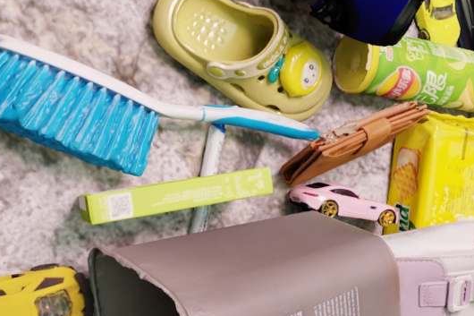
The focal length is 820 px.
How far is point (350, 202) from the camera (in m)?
0.83
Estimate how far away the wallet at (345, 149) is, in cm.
82.1
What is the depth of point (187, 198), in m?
0.71
